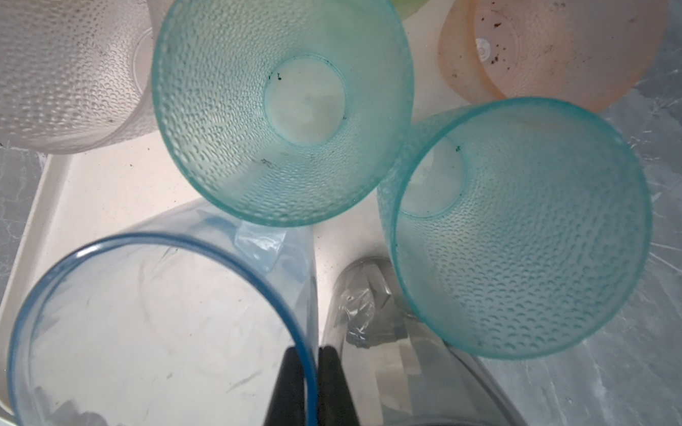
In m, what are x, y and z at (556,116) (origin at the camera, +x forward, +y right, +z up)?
(0.106, 0.065, 0.028)

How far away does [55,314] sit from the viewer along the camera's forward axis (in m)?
0.097

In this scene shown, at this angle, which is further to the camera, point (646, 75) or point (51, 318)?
point (646, 75)

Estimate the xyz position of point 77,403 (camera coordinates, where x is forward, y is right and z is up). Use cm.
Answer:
(10.7, -8.1, -5.4)

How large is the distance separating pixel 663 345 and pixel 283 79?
0.306m

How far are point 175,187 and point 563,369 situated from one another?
0.291 m

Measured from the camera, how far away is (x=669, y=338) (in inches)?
10.27

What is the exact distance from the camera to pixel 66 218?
0.727 ft

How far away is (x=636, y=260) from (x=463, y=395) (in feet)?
0.219

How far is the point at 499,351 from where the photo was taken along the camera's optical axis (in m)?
0.121

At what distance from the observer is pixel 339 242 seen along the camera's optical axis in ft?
0.763

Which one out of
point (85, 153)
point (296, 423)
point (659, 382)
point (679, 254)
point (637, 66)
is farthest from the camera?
point (659, 382)

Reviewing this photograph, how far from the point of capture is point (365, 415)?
0.108 meters

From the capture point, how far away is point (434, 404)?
0.354 ft

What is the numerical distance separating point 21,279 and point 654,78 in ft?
1.405

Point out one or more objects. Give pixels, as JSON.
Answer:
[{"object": "teal glass", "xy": [284, 85]}, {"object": "clear blue glass", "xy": [157, 349]}, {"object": "grey glass", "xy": [450, 400]}]

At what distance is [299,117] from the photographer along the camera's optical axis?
21.1 centimetres

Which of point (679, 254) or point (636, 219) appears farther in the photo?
point (679, 254)
